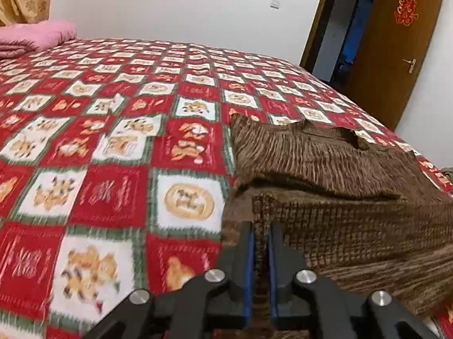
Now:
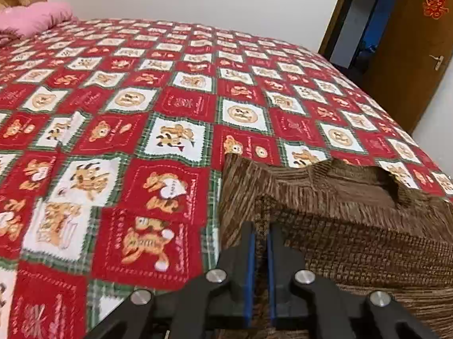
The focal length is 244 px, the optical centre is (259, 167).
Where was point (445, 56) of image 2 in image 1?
[417, 58]
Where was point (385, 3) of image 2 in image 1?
[361, 16]
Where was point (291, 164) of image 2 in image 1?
[276, 125]
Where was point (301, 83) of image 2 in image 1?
[282, 84]
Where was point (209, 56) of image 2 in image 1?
[207, 65]
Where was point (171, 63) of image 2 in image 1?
[179, 69]
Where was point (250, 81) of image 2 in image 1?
[242, 81]
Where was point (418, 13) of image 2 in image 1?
[390, 22]
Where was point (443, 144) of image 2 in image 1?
[422, 140]
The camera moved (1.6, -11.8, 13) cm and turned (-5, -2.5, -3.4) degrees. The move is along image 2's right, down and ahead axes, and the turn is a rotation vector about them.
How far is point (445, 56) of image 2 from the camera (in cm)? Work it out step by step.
In image 1: (417, 58)
Lens distortion: too large to triangulate
Estimated depth ≈ 153.5 cm
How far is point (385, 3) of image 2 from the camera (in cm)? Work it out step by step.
In image 1: (361, 16)
Lens distortion: too large to triangulate
Estimated depth ≈ 305.7 cm
